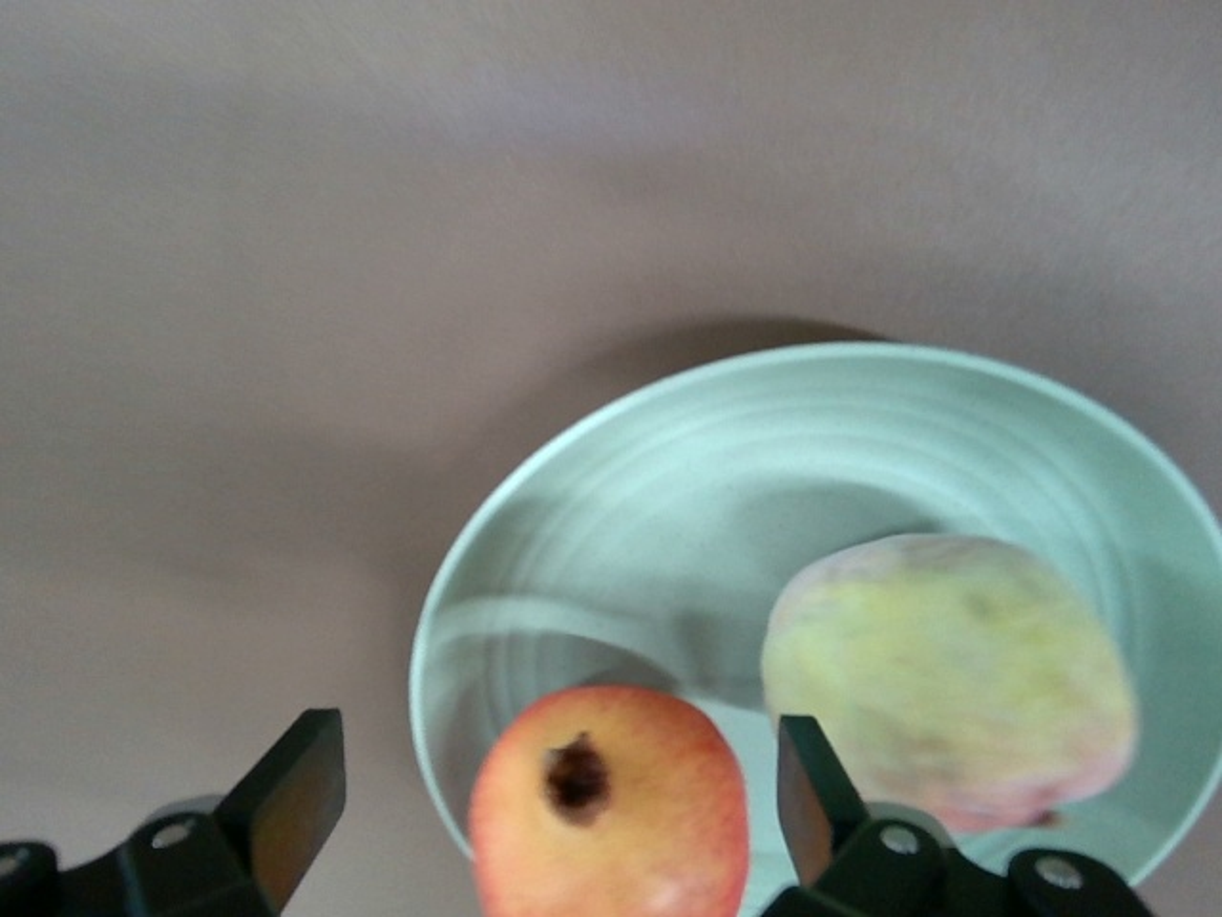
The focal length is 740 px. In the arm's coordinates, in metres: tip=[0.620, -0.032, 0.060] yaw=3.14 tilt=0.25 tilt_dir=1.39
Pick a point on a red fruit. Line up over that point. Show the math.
Red fruit: pixel (608, 801)
Going straight down, the gripper lands at: (583, 606)
Gap right in the picture ≈ 0.009 m
Gap up in the picture ≈ -0.014 m
Picture right, in the arm's axes = (cos(yaw), sin(yaw)) = (cos(3.14), sin(3.14)) = (-1.000, 0.002)
Picture up, in the arm's axes = (-sin(yaw), cos(yaw)) = (-0.002, -1.000)
Move = gap right * picture right + gap up * picture up = 0.009 * (-1.000, 0.002) + (-0.014) * (-0.002, -1.000) = (-0.009, 0.014) m
New position = tip + move = (0.620, -0.032) + (-0.009, 0.014) = (0.611, -0.018) m
Length of the move = sqrt((-0.009)^2 + 0.014^2) = 0.017 m
Lined up already (within 0.02 m)? 0.017 < 0.02, so yes
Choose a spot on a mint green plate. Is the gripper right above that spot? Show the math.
Mint green plate: pixel (632, 514)
Going straight down, the gripper lands at: (583, 606)
Gap right in the picture ≈ 0.014 m
Gap up in the picture ≈ 0.029 m
Picture right, in the arm's axes = (cos(yaw), sin(yaw)) = (cos(3.14), sin(3.14)) = (-1.000, 0.002)
Picture up, in the arm's axes = (-sin(yaw), cos(yaw)) = (-0.002, -1.000)
Move = gap right * picture right + gap up * picture up = 0.014 * (-1.000, 0.002) + 0.029 * (-0.002, -1.000) = (-0.014, -0.029) m
New position = tip + move = (0.620, -0.032) + (-0.014, -0.029) = (0.606, -0.061) m
Length of the move = sqrt((-0.014)^2 + (-0.029)^2) = 0.032 m
Lined up (within 0.02 m)? 0.032 >= 0.02, so no
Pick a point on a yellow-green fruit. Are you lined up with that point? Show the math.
Yellow-green fruit: pixel (949, 675)
Going straight down, the gripper lands at: (583, 606)
Gap right in the picture ≈ 0.082 m
Gap up in the picture ≈ 0.016 m, after correcting for the viewing angle (in raw pixels, the point is below the landing spot)
Picture right, in the arm's axes = (cos(yaw), sin(yaw)) = (cos(3.14), sin(3.14)) = (-1.000, 0.002)
Picture up, in the arm's axes = (-sin(yaw), cos(yaw)) = (-0.002, -1.000)
Move = gap right * picture right + gap up * picture up = 0.082 * (-1.000, 0.002) + 0.016 * (-0.002, -1.000) = (-0.082, -0.016) m
New position = tip + move = (0.620, -0.032) + (-0.082, -0.016) = (0.538, -0.048) m
Length of the move = sqrt((-0.082)^2 + (-0.016)^2) = 0.084 m
Lined up (within 0.02 m)? 0.084 >= 0.02, so no
